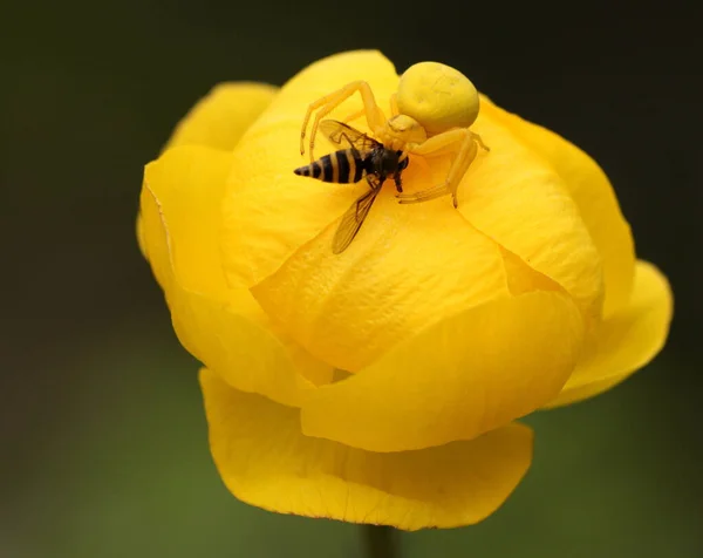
Query: Is the yellow flower at (x=387, y=305) less than 3 inches from the camera? Answer yes or no.
Result: No
Query: Please verify whether the lens is less than 12 inches from the yellow crab spider at (x=415, y=121). Answer yes or no.
Result: Yes
Query: Please report the distance between the lens and the hoverfly at (x=354, y=171). Report lengths in inches.
Result: Its depth is about 4.6 inches.
